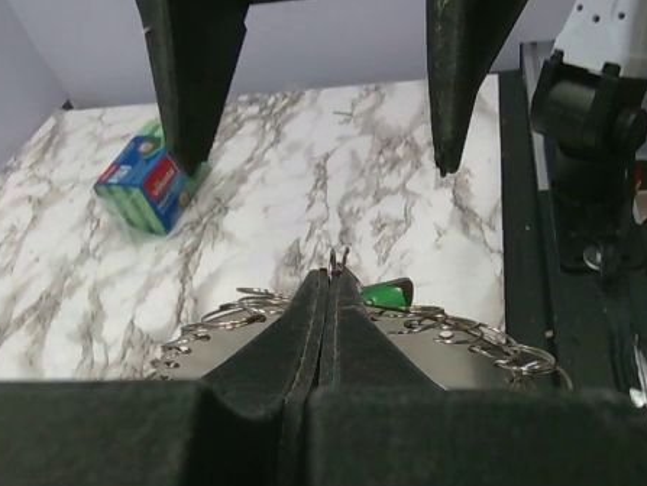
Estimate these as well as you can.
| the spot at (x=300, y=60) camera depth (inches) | 32.6 |
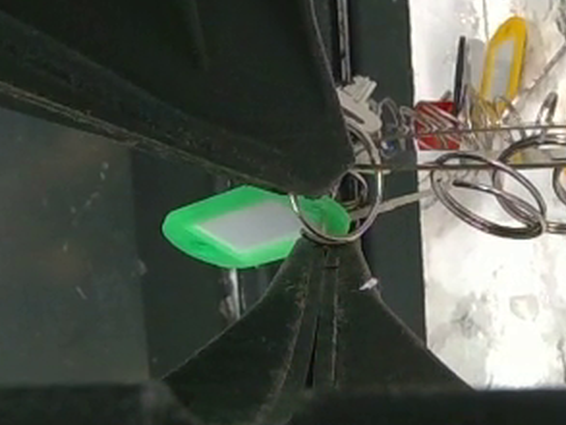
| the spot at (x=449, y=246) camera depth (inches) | 13.3 |
